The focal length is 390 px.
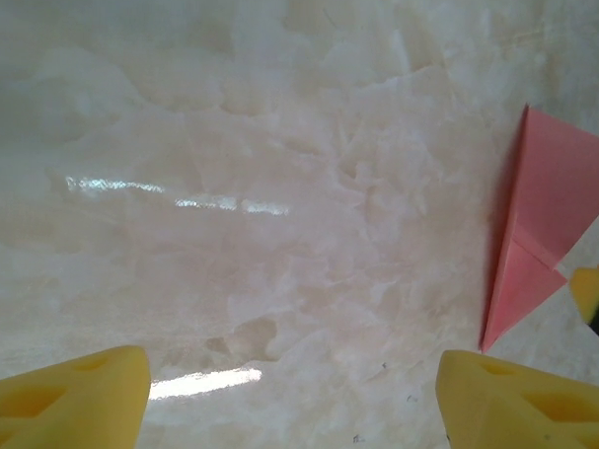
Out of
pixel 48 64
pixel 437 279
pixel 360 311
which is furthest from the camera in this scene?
pixel 437 279

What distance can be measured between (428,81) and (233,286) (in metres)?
0.172

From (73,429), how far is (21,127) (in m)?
0.113

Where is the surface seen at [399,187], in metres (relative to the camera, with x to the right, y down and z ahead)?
(0.062, -0.023, 0.244)

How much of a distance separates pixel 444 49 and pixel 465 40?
0.022 metres

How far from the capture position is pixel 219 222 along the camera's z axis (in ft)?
0.590

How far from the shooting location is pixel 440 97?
250 mm

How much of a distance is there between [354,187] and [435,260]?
0.098 meters

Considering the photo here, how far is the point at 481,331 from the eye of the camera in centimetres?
33.4

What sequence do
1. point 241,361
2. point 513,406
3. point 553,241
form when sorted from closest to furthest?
1. point 513,406
2. point 241,361
3. point 553,241

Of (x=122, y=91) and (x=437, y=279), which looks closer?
(x=122, y=91)

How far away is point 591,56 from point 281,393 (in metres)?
0.395

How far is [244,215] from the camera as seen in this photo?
186mm

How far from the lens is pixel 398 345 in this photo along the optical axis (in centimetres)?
27.3

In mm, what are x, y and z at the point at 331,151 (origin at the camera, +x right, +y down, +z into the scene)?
(17, -39, 208)

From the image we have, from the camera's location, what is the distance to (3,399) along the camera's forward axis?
6.6cm

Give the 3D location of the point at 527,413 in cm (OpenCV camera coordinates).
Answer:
(3.7, 3.0, 6.2)

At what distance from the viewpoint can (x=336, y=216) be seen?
0.717ft

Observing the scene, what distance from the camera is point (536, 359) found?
0.412 metres

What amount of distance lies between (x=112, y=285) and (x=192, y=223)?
0.042 metres

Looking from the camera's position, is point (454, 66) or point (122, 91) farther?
point (454, 66)

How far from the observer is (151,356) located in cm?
17.3

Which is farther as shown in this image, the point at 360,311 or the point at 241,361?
the point at 360,311
